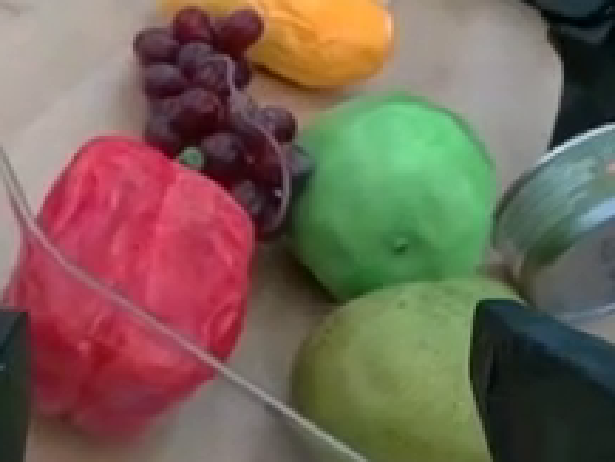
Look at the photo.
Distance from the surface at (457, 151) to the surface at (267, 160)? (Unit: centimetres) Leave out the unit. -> 6.4
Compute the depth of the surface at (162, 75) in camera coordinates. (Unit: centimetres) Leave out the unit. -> 35.6
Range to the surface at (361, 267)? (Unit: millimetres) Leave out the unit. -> 319
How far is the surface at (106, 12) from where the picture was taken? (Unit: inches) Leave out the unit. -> 17.0
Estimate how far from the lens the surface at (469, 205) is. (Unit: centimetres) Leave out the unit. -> 31.8
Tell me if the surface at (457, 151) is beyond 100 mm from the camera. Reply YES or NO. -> YES
